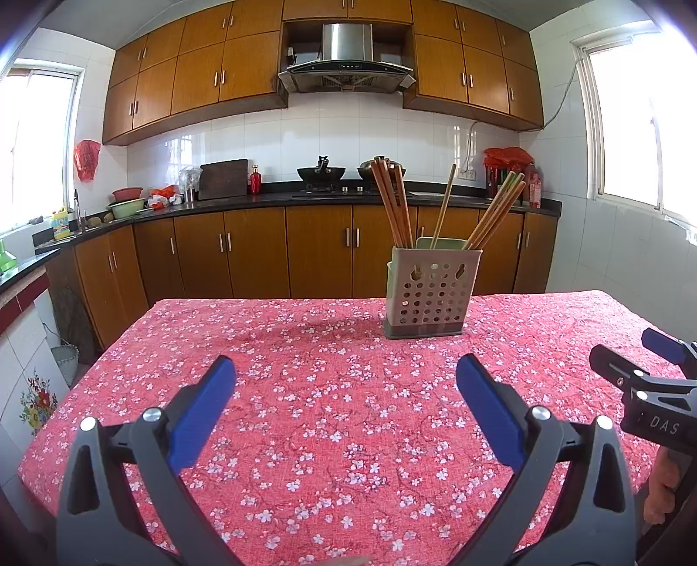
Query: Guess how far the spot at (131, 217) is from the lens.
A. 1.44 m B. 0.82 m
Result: A
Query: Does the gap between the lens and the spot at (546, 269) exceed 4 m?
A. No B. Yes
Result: A
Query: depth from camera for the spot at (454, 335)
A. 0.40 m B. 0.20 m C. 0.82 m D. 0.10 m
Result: A
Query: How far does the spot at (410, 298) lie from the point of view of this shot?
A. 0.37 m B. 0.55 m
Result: A
